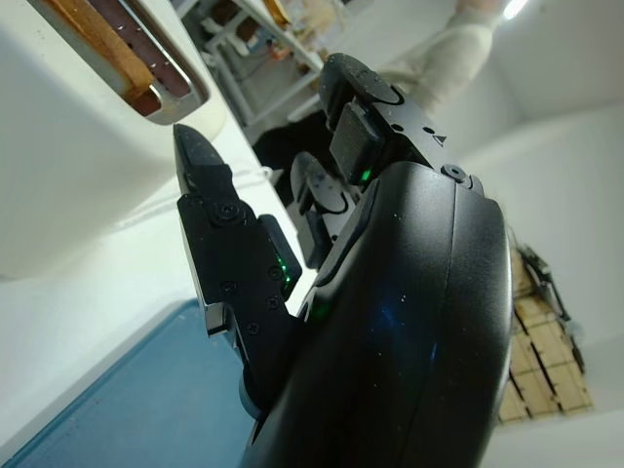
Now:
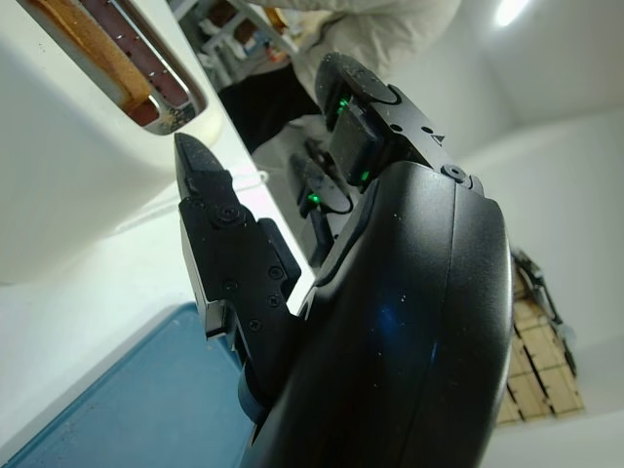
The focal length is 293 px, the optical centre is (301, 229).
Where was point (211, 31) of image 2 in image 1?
[213, 30]
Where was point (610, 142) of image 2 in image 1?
[618, 137]
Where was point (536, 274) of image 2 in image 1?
[544, 270]
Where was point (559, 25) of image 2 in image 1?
[564, 19]
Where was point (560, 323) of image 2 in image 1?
[568, 319]
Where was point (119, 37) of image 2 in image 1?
[120, 28]
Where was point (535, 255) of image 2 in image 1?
[541, 252]
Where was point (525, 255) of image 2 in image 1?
[532, 252]
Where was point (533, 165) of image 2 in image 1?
[540, 160]
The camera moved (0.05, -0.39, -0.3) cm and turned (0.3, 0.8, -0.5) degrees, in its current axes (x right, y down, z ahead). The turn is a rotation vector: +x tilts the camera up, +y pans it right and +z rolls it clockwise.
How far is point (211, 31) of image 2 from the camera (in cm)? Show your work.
In image 1: (213, 30)
Lens distortion: small
Corrected for the turn = (213, 30) rotated by (-0.3, -0.8, 0.5) degrees = (211, 31)
Shift in x = 211 - 211 = 0 px, too small to triangulate
Depth by eye ≈ 206.6 cm
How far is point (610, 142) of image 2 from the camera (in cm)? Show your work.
In image 1: (618, 137)
Lens distortion: too large to triangulate
Depth by eye ≈ 216.8 cm
